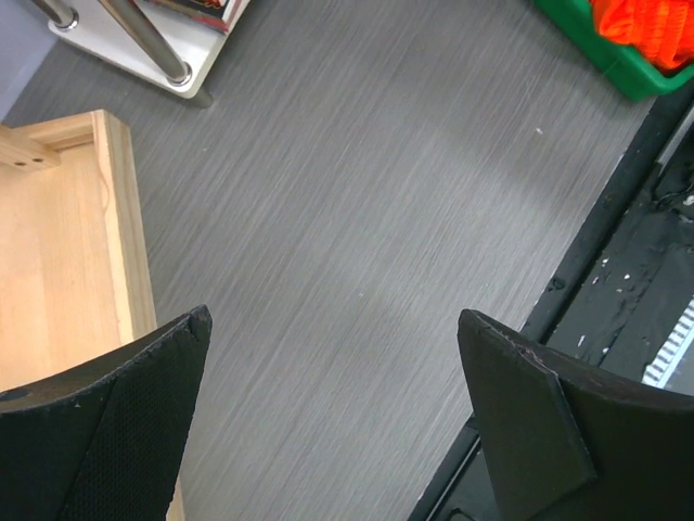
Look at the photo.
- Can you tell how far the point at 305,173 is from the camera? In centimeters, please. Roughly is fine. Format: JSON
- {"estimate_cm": 52}
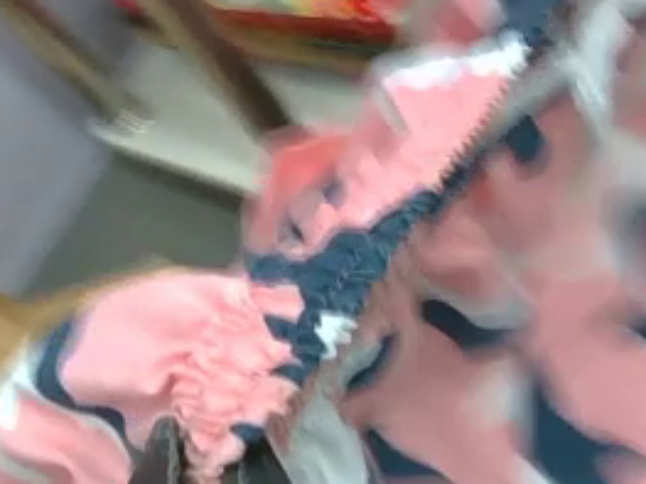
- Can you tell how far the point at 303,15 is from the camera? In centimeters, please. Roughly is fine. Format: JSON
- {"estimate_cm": 52}
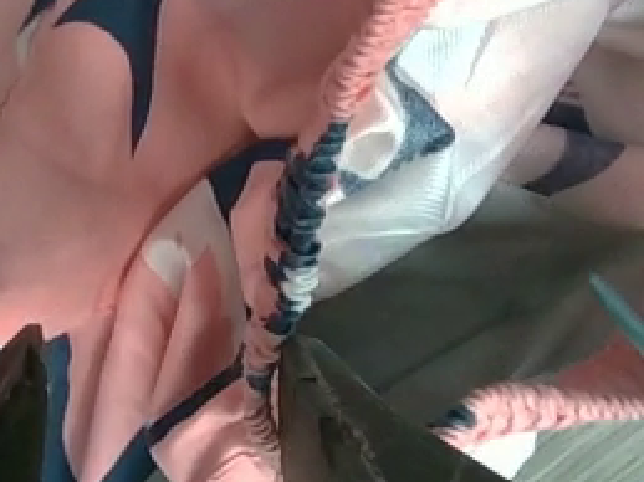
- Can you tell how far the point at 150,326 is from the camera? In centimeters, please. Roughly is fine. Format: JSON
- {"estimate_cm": 16}
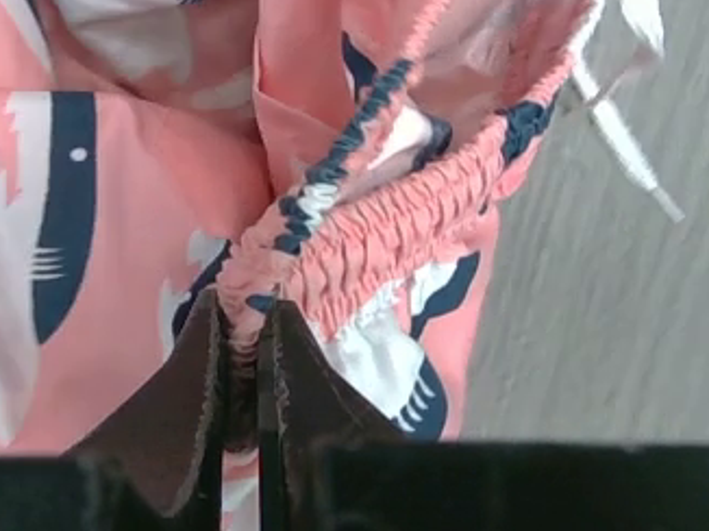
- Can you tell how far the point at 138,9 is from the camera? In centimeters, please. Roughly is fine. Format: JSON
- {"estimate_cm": 21}
